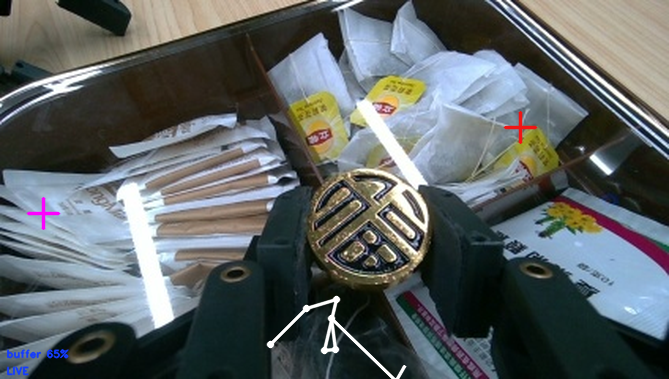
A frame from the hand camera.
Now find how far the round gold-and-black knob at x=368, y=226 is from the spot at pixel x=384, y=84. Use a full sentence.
Measured point to point, the spot at pixel x=384, y=84 and the round gold-and-black knob at x=368, y=226 are 9.8 cm apart.
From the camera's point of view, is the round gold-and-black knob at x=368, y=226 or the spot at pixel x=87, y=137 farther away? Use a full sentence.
Depth comparison of the spot at pixel x=87, y=137 and the round gold-and-black knob at x=368, y=226: the farther is the spot at pixel x=87, y=137.
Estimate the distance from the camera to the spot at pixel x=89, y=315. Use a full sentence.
The camera sees the spot at pixel x=89, y=315 at a depth of 10.6 cm.
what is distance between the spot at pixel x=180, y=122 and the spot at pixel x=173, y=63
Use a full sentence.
Between the spot at pixel x=180, y=122 and the spot at pixel x=173, y=63, the distance is 3.4 cm.
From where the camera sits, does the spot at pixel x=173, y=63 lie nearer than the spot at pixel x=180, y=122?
Yes.
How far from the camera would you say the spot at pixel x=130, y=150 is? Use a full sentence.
From the lens, the spot at pixel x=130, y=150 is about 15.7 cm away.
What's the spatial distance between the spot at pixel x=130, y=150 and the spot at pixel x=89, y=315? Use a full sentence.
The real-world distance between the spot at pixel x=130, y=150 and the spot at pixel x=89, y=315 is approximately 7.8 cm.
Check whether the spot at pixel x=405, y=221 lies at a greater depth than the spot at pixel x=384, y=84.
No.
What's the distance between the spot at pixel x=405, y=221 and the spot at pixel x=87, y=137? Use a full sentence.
As the crow flies, the spot at pixel x=405, y=221 to the spot at pixel x=87, y=137 is 16.3 cm.
